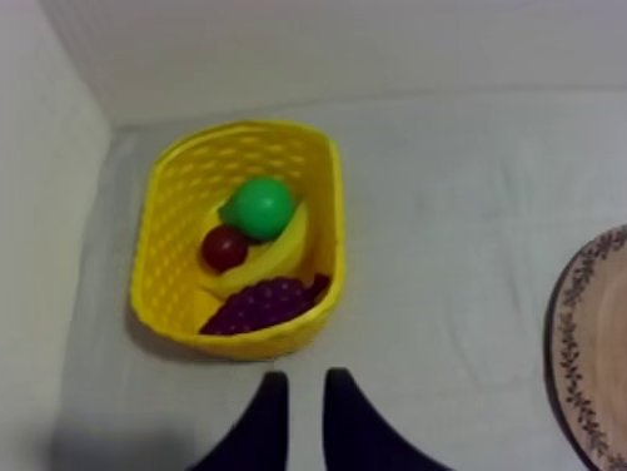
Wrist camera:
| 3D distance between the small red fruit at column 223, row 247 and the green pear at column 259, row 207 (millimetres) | 57 |
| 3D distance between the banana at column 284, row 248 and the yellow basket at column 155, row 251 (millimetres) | 130 |
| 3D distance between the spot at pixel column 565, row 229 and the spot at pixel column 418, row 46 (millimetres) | 284 |
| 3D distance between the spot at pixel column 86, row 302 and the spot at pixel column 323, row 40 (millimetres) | 432 |
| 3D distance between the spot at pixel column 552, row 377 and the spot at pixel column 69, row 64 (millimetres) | 682 |
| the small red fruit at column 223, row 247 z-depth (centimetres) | 50.1 |
